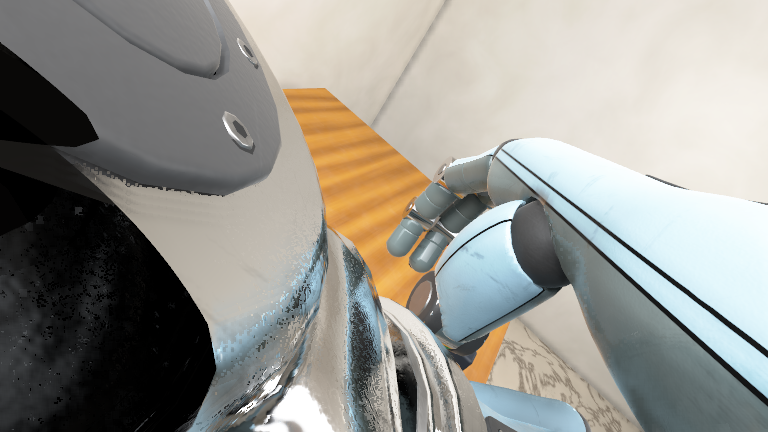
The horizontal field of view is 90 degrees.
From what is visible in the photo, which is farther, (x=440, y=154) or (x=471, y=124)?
(x=440, y=154)

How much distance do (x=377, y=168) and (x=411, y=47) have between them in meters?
1.262

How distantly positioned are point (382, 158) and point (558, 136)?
1210 mm

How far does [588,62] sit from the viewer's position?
198.3 cm

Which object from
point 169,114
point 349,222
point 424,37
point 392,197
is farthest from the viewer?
point 424,37

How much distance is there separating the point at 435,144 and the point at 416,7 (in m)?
0.810

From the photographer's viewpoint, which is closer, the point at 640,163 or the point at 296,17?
the point at 296,17

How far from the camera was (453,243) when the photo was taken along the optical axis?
12.1cm

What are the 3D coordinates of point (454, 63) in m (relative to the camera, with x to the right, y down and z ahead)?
(0.421, -0.911, 2.302)

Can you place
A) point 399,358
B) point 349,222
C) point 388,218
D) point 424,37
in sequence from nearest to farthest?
point 399,358 → point 349,222 → point 388,218 → point 424,37

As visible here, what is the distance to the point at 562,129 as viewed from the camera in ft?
6.988

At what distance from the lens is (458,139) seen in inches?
95.48

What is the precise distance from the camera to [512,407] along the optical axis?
0.121m

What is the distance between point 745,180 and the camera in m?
1.824

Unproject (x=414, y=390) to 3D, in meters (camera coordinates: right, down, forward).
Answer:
(0.005, 0.026, 0.058)

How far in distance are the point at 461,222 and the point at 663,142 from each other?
2.208m

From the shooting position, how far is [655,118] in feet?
6.295

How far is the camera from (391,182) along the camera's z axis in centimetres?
137.5

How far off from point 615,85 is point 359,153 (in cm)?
144.7

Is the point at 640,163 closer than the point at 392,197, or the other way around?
the point at 392,197

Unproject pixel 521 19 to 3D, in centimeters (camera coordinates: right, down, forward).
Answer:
(73.8, -105.5, 207.0)

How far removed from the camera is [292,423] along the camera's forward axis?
28 mm

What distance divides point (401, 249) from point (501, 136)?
2235 mm
